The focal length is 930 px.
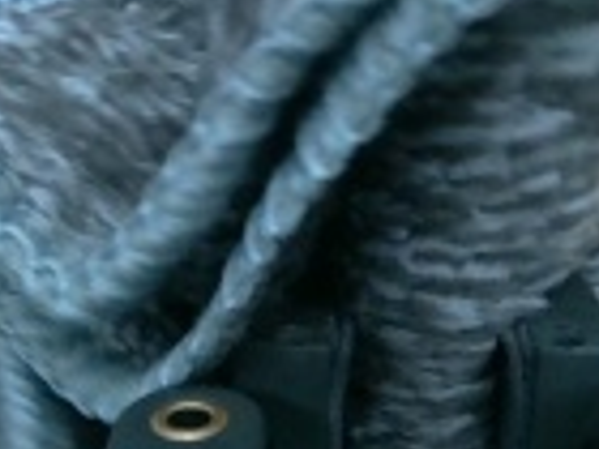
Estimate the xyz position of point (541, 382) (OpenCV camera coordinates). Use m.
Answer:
(0.019, 0.013, 0.075)

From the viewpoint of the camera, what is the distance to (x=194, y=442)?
0.067 m

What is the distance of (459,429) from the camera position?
0.081m

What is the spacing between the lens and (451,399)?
0.081m

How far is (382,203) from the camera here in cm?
7.8

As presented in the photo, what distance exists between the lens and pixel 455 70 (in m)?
0.071

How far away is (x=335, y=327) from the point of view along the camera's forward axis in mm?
79

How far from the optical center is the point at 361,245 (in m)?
0.080

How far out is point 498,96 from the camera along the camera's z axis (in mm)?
72

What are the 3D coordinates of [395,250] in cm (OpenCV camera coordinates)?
(0.8, 0.2, 7.9)

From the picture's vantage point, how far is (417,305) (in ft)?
0.260
